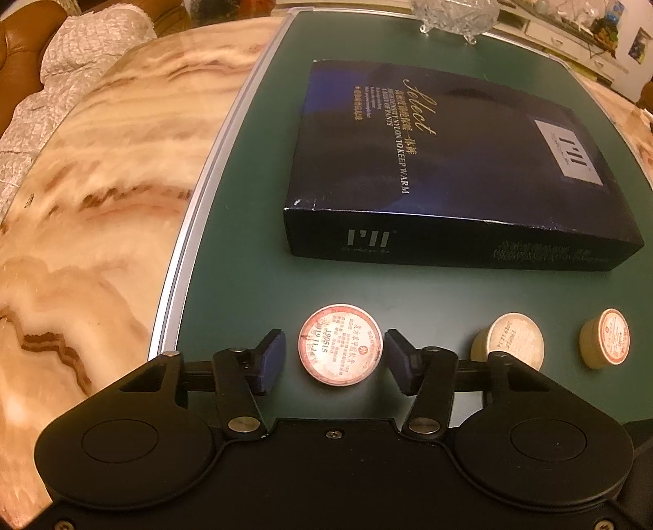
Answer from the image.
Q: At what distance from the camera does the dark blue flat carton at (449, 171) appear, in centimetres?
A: 15.7 cm.
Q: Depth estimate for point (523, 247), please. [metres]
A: 0.160 m.
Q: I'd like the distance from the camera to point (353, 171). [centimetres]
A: 15.5 cm.
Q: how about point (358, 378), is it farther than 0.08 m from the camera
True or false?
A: True.
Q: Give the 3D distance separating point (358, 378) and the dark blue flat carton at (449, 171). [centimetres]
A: 11.9 cm.
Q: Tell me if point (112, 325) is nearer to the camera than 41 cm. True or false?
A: True.
